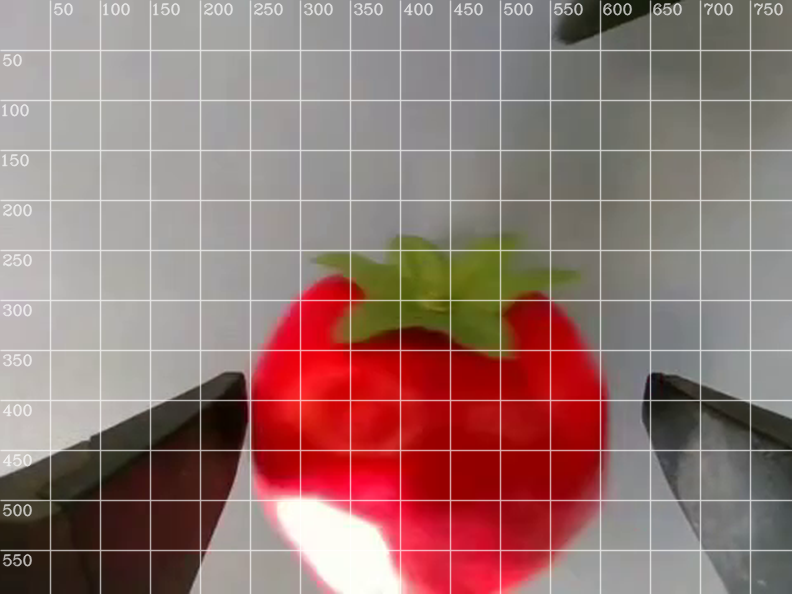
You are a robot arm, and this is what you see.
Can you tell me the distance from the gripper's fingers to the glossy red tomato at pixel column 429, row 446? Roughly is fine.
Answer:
0.02 meters.
